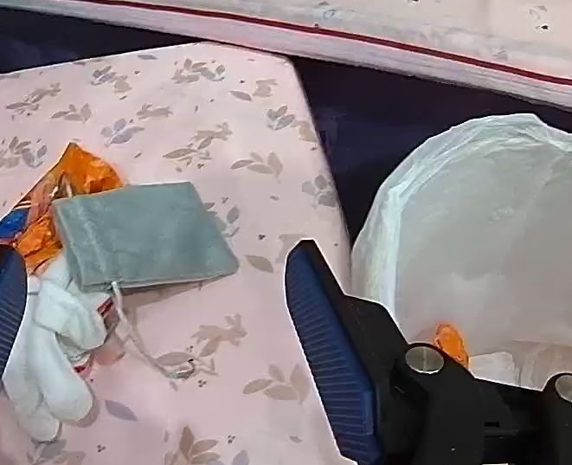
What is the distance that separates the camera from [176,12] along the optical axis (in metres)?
0.438

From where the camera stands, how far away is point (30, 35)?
2.299 ft

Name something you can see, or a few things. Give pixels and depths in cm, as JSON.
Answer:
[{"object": "white trash bag", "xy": [543, 235], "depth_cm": 40.6}]

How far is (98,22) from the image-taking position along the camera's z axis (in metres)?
0.470

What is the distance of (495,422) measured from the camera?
0.273ft

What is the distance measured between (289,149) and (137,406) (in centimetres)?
20.1

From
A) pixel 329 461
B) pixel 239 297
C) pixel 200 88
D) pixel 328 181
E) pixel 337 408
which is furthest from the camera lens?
pixel 200 88

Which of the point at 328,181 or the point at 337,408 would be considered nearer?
the point at 337,408

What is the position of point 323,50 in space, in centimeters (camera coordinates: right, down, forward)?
(3.4, -14.6, 42.2)

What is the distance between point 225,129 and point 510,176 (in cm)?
21.6

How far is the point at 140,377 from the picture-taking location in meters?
0.281

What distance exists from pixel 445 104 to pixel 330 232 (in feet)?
0.755

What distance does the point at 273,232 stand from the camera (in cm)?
33.2

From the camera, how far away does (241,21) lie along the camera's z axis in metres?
0.426

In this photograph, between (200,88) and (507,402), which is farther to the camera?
(200,88)

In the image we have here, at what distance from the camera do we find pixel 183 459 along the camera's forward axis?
0.255 meters

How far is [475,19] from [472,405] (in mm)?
398

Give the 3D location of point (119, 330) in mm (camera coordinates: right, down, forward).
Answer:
(-92, 59, 296)
